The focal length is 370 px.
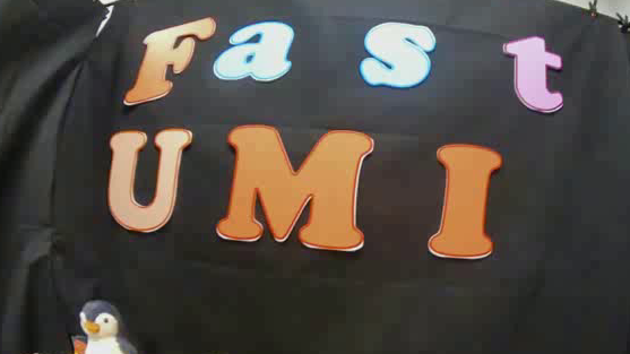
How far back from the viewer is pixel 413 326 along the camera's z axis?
77.6 centimetres

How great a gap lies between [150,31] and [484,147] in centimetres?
116.2

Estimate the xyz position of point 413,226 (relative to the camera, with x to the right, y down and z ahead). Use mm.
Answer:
(224, 130, 823)

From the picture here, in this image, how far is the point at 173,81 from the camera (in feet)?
3.362

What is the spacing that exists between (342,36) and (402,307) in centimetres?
81.2

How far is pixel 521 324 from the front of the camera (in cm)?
73.8

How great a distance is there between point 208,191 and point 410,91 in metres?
0.572

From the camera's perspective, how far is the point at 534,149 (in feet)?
2.672

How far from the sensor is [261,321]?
0.835 m

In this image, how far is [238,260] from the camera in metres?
0.876

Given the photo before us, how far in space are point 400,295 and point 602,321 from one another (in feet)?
1.844

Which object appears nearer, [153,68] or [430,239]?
[430,239]

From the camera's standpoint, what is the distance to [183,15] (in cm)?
109.5

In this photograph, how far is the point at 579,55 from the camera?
854 mm

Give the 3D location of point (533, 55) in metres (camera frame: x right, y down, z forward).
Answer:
(0.573, -0.420, 0.868)

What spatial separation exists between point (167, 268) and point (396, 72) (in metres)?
0.816

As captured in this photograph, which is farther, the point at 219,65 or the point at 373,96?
the point at 219,65

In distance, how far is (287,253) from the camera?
85.7 cm

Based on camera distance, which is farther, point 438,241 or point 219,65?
point 219,65

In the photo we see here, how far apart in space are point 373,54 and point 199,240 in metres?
0.689

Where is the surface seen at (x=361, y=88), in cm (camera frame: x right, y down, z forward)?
(10.4, -25.4, 90.6)
